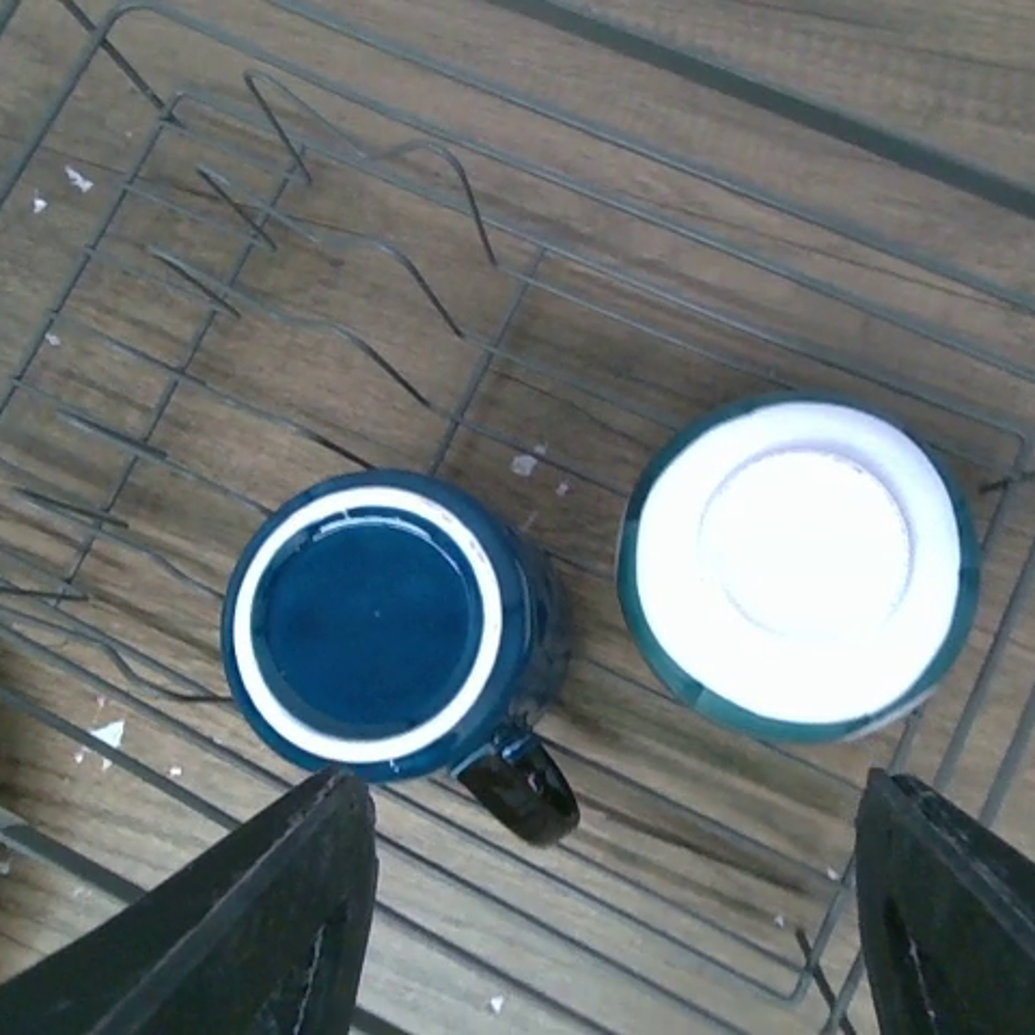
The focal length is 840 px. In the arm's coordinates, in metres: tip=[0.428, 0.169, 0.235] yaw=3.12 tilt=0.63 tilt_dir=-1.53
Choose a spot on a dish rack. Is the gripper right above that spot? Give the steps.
Dish rack: pixel (311, 279)
Going straight down, the gripper lands at: (639, 723)
Gap right in the image ≈ -0.134 m
Gap up in the image ≈ 0.175 m
Image right, in the arm's axes = (cos(yaw), sin(yaw)) = (cos(3.12), sin(3.12)) = (-1.000, 0.022)
Image up, in the arm's axes = (-sin(yaw), cos(yaw)) = (-0.022, -1.000)
Move = gap right × image right + gap up × image up = -0.134 × (-1.000, 0.022) + 0.175 × (-0.022, -1.000) = (0.130, -0.178) m
Target = tip + move = (0.428, 0.169) + (0.130, -0.178) = (0.558, -0.009) m
Length of the move = √(0.130² + (-0.178)²) = 0.220 m
Lined up (within 0.02 m)? 0.220 ≥ 0.02, so no
